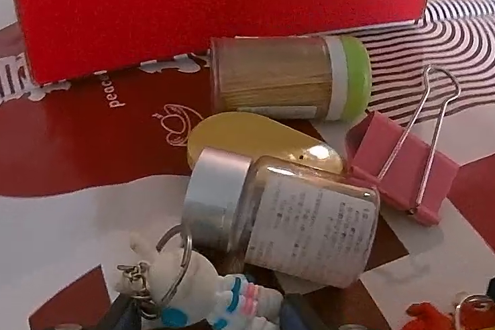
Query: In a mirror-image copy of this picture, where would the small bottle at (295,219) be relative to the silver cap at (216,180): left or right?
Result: left
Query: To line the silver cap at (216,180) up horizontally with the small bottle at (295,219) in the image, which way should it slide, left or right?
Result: right
